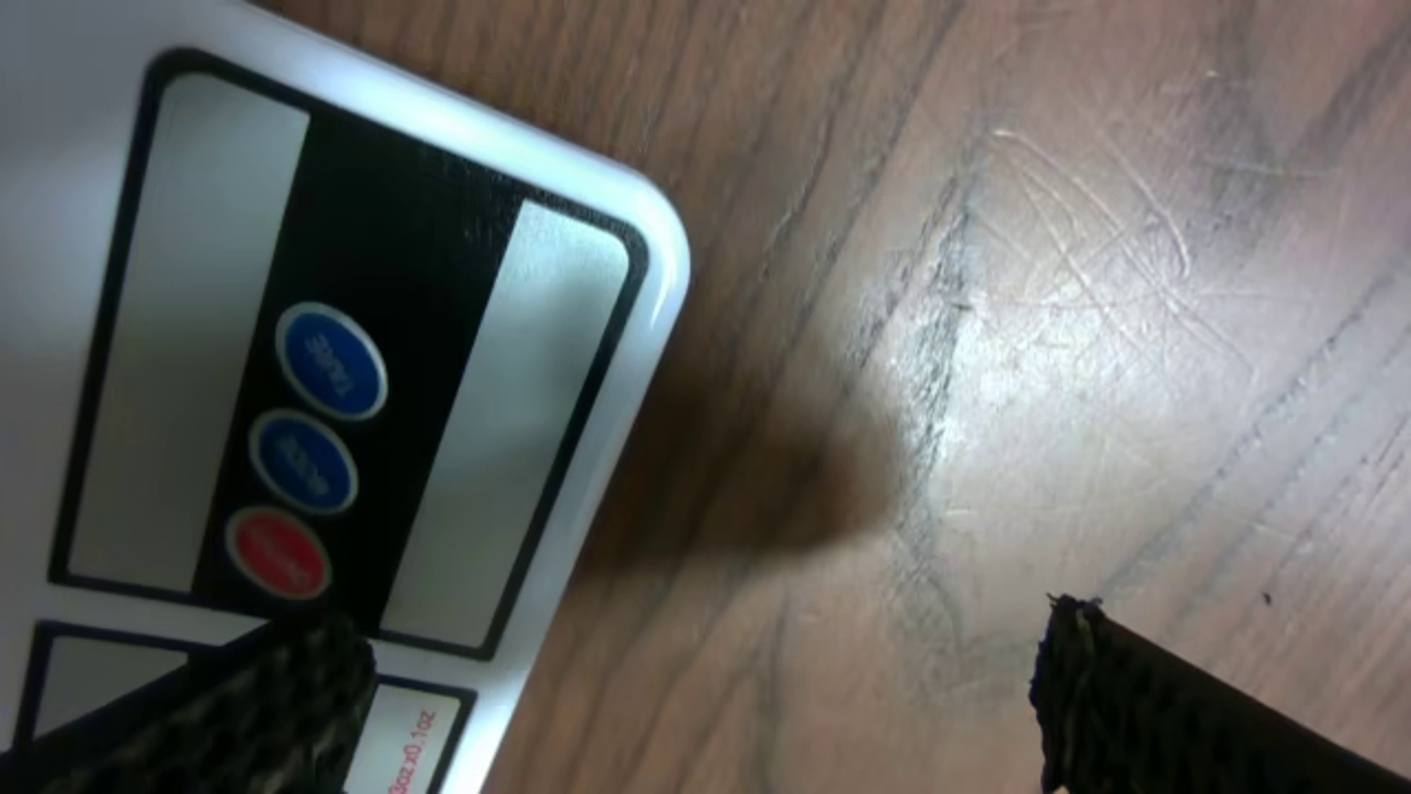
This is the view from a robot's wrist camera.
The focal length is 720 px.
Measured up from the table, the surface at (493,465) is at 1.6 centimetres.
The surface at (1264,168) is 0.0 centimetres above the table.
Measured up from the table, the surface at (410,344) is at 1.8 centimetres.
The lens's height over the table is 10.6 centimetres.
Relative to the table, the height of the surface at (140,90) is 2.1 centimetres.
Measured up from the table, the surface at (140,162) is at 2.1 centimetres.
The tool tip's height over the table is 2.7 centimetres.
